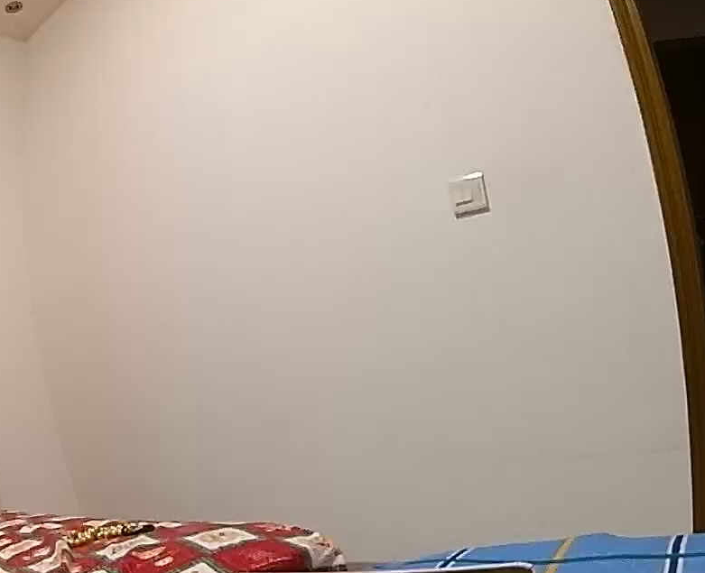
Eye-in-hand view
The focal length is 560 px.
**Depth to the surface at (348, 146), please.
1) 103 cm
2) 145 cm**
2

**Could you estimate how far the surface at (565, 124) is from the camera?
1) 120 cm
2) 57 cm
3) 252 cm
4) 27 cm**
1

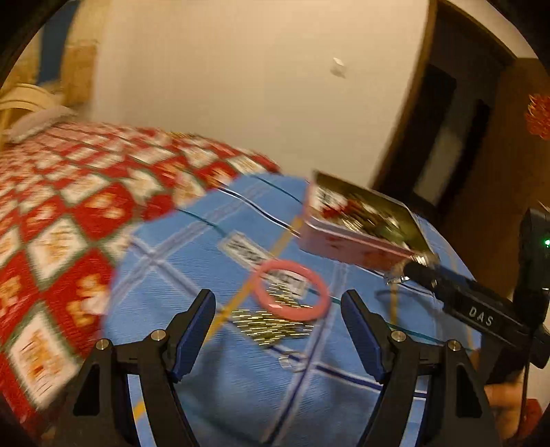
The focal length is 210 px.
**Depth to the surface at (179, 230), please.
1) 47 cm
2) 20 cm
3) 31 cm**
2

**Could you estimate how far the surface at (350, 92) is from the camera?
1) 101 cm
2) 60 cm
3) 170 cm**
1

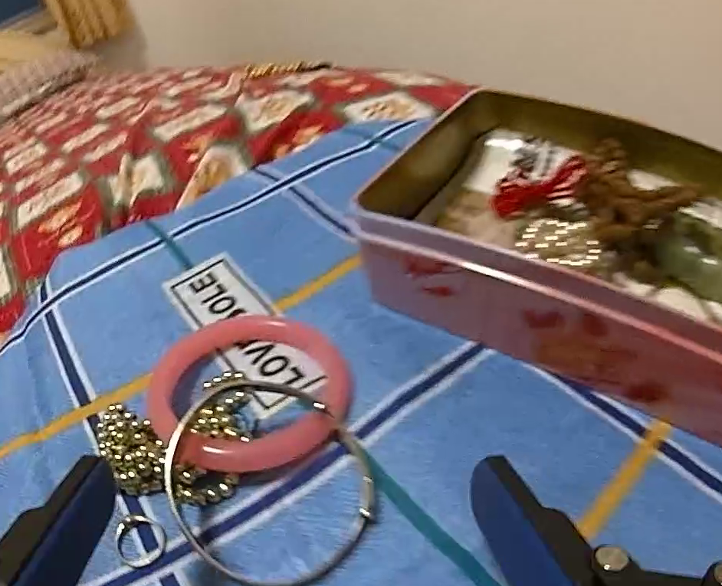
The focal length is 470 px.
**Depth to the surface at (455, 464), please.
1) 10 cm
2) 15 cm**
2

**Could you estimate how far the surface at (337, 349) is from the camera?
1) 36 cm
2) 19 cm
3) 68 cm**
2

